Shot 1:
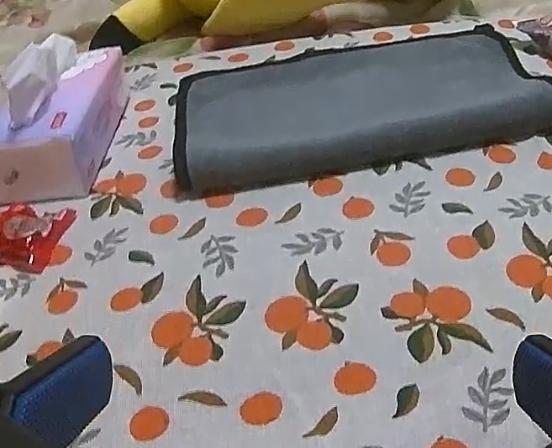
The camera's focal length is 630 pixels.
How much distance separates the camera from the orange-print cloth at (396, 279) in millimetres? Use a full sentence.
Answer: The distance from the camera to the orange-print cloth at (396, 279) comes out to 350 mm.
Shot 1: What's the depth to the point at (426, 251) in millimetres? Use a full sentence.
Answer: Along the camera's viewing axis, the point at (426, 251) is 364 mm out.
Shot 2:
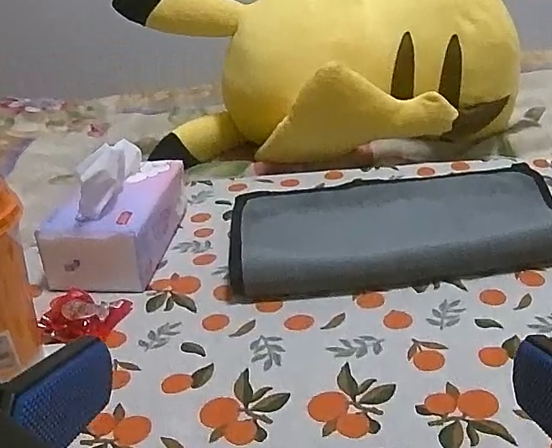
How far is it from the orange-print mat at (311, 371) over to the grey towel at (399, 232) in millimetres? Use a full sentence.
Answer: As the crow flies, the orange-print mat at (311, 371) to the grey towel at (399, 232) is 170 mm.
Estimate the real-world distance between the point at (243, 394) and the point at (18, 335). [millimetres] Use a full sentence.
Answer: The point at (243, 394) and the point at (18, 335) are 151 mm apart.
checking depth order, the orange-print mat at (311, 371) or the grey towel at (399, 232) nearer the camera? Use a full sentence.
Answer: Measured from the camera, the closer of the orange-print mat at (311, 371) and the grey towel at (399, 232) is the orange-print mat.
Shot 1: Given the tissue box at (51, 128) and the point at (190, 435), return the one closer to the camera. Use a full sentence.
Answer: Of the tissue box at (51, 128) and the point at (190, 435), the lower depth value goes to the point at (190, 435).
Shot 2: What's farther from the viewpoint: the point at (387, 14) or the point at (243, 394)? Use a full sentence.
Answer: Ranking the point at (387, 14) and the point at (243, 394) by depth, the farther comes out as the point at (387, 14).
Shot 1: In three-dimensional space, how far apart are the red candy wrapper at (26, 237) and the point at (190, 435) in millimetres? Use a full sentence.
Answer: The actual distance between the red candy wrapper at (26, 237) and the point at (190, 435) is close to 198 mm.
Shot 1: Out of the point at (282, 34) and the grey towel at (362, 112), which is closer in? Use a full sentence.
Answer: Of the point at (282, 34) and the grey towel at (362, 112), the lower depth value goes to the grey towel at (362, 112).
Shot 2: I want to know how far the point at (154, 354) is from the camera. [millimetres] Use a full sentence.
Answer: The depth of the point at (154, 354) is 420 mm.
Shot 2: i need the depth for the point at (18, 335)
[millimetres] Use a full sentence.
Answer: The photo places the point at (18, 335) at a depth of 381 mm.
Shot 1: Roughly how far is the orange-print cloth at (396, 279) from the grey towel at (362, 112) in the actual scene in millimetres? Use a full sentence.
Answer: The distance from the orange-print cloth at (396, 279) to the grey towel at (362, 112) is 164 mm.
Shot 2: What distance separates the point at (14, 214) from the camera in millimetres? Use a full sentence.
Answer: In camera coordinates, the point at (14, 214) has a depth of 360 mm.
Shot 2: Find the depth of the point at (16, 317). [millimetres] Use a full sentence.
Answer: Seen from the camera, the point at (16, 317) lies at a depth of 376 mm.
